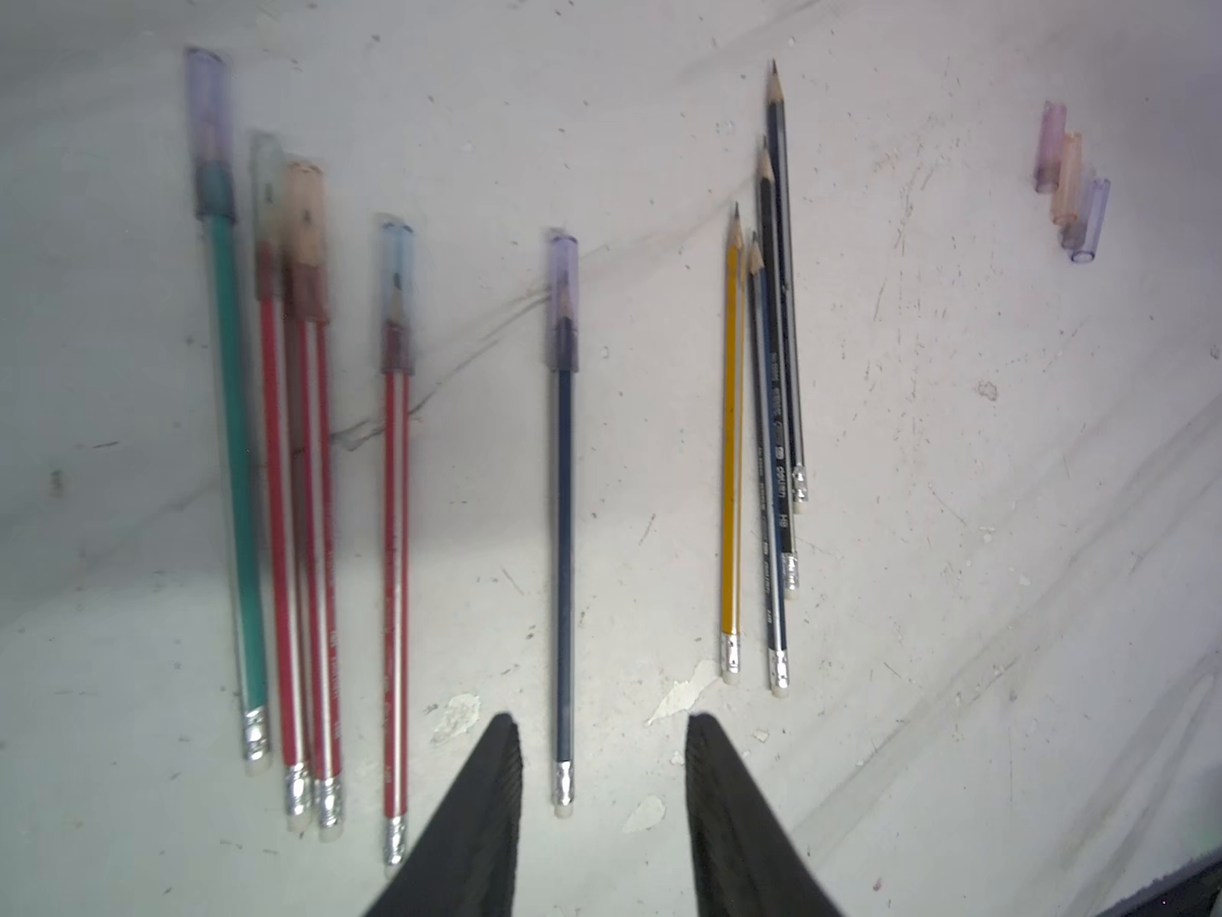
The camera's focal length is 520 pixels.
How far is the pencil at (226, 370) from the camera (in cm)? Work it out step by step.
Actual span: about 21.1 cm
Edge pixels: (204, 50), (255, 772)
Apparent span = sqrt((255 - 204)^2 + (772 - 50)^2) = 724 px
Distance = focal length * actual span / apparent span = 520 * 21.1 / 724 = 15.2 cm
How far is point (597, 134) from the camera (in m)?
0.204
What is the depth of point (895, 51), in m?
0.258
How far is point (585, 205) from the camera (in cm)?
20.1
